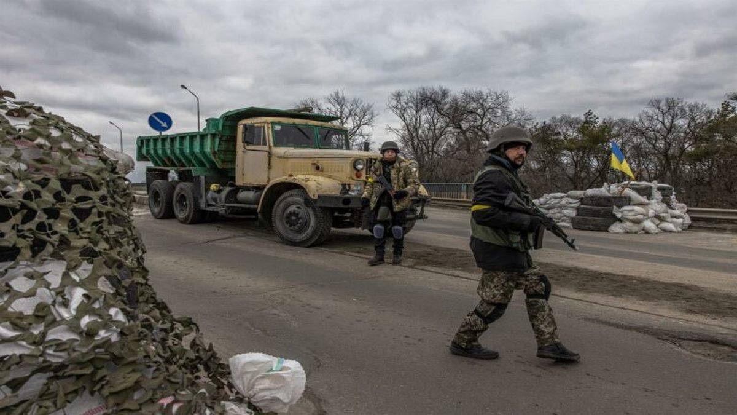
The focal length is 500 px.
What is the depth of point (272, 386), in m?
1.88
